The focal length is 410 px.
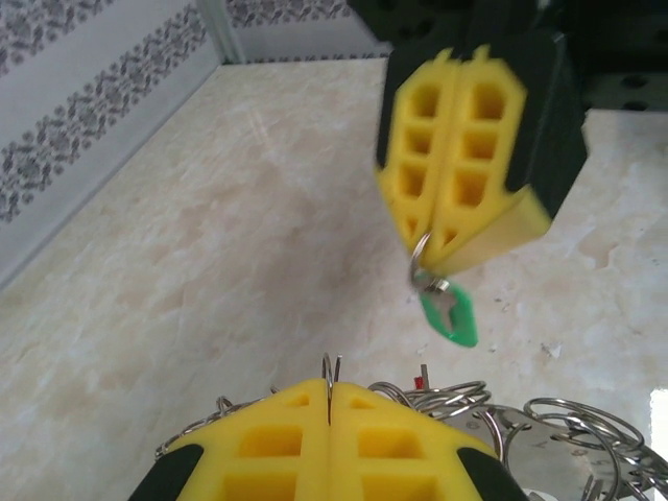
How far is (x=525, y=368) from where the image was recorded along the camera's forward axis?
302 mm

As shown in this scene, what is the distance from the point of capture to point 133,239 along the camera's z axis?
0.509 m

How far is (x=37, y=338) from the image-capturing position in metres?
0.438

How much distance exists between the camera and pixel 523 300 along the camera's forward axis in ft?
1.107

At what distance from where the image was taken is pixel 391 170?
13.2cm

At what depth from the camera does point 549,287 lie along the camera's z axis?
0.339 m

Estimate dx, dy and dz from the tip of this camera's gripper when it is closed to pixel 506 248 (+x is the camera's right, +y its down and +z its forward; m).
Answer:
(0.056, -0.036, 0.036)

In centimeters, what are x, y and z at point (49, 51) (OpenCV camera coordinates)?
(-37.9, -27.7, 55.5)

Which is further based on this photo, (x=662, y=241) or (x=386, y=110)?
(x=662, y=241)

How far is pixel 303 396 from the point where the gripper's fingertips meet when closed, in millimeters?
13

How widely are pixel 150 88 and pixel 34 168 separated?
0.246 meters

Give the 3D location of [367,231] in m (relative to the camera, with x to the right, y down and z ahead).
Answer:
(0.042, -0.024, 0.427)

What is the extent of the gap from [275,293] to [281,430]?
1.093 feet

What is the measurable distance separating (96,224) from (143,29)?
0.360 metres

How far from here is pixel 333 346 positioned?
1.153ft

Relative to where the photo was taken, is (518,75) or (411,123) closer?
(518,75)

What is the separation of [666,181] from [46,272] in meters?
0.686

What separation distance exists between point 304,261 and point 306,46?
546 mm

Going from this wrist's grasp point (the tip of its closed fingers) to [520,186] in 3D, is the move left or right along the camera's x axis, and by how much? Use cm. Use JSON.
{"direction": "right", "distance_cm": 4.9}

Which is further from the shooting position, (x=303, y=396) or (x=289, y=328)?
(x=289, y=328)

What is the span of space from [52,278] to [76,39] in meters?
0.351

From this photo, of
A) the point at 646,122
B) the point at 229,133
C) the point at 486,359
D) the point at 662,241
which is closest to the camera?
the point at 486,359

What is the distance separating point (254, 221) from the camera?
1.571ft

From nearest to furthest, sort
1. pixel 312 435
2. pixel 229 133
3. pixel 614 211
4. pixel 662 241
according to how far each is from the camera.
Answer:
1. pixel 312 435
2. pixel 662 241
3. pixel 614 211
4. pixel 229 133

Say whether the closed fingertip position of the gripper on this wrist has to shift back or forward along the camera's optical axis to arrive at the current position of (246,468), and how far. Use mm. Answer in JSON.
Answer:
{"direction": "back", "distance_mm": 34}

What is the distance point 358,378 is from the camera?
0.327 m

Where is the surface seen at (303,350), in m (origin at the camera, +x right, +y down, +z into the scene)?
(-0.021, 0.083, 0.355)
